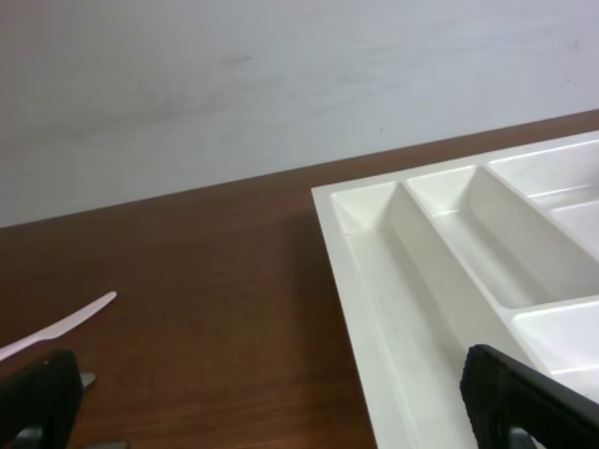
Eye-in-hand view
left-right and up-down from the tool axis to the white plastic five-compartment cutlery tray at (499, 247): 8.0 in to the right and 4.2 in down
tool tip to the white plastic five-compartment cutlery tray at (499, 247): 13.3 in
